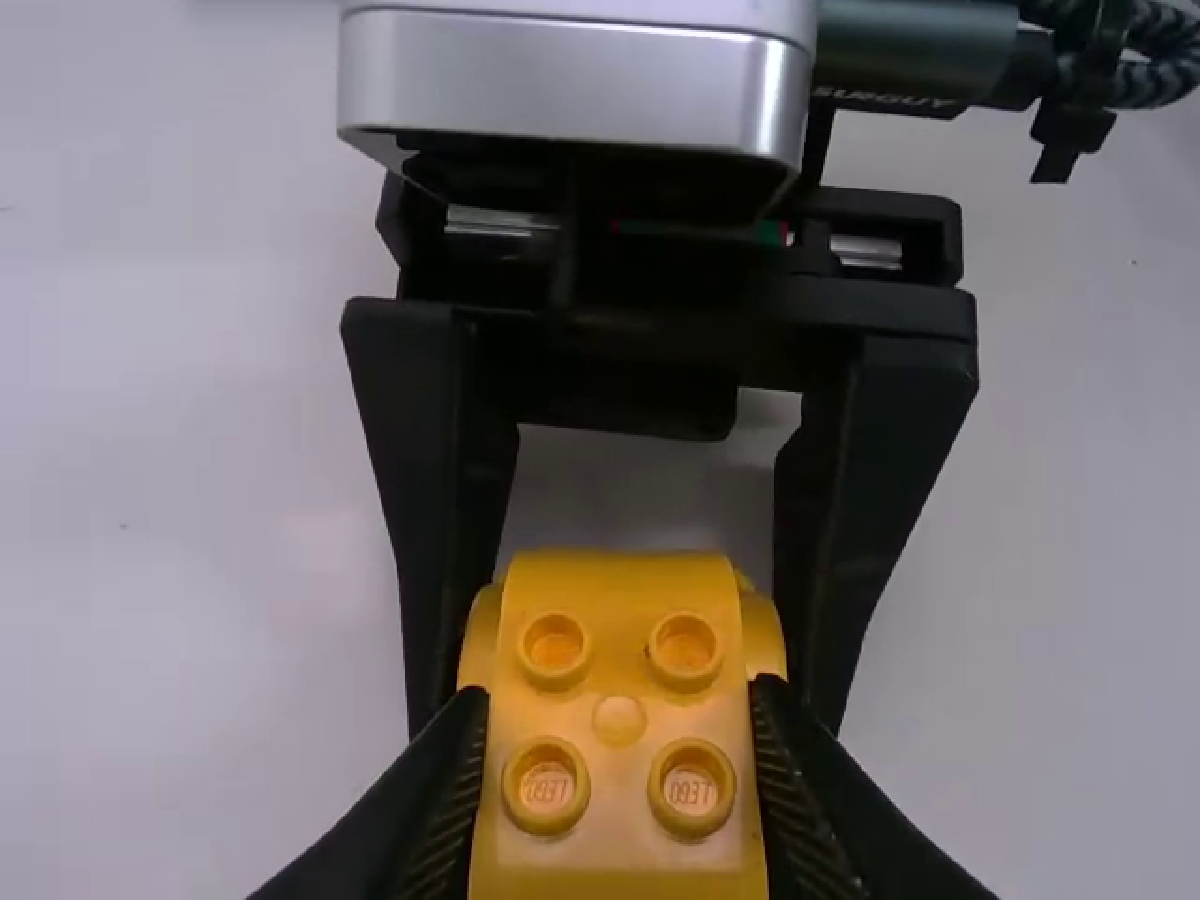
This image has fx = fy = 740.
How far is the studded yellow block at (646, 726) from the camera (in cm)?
8.6
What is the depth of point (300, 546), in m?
0.169
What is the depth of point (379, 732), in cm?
14.4
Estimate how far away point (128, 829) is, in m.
0.133
